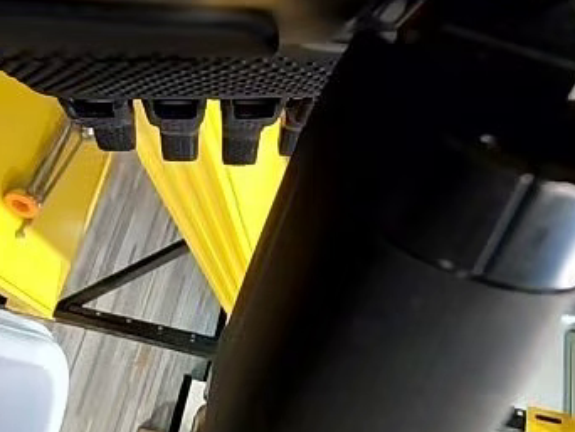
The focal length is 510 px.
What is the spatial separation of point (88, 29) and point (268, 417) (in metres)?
0.054

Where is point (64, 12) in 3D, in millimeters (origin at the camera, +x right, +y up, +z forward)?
(-26, 24, 57)

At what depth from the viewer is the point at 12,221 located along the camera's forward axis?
0.651m

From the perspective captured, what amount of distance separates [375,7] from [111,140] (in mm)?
104

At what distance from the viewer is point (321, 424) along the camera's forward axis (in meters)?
0.066

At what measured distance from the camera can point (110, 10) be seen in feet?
0.187

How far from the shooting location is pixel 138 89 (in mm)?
85

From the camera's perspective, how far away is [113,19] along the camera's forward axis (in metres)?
0.058

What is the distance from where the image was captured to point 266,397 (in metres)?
0.067

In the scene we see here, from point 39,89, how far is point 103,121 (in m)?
0.042

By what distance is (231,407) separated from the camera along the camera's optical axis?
7.2cm

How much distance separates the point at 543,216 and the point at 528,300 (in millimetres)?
10

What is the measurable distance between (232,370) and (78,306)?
2.538ft

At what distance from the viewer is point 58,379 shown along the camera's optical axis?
1.147 feet

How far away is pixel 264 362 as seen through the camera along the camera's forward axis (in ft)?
0.218

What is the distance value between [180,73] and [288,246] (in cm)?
3.5

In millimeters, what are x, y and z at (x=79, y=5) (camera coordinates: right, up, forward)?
(-24, 25, 56)

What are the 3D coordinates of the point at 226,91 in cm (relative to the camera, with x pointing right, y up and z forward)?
(-1.1, 2.1, 8.6)
